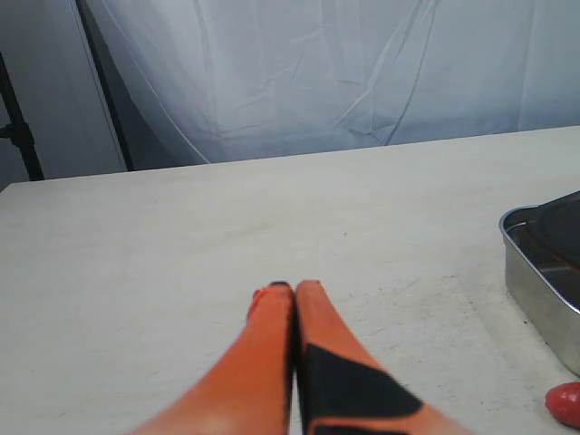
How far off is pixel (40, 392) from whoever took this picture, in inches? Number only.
13.4

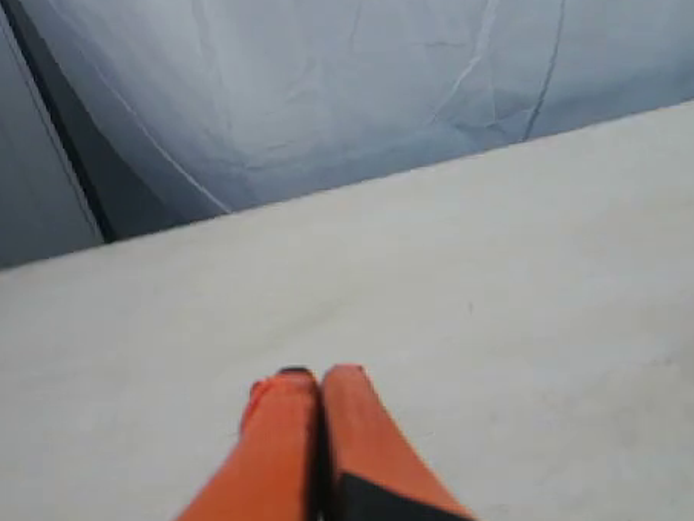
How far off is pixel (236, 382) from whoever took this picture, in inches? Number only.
19.0

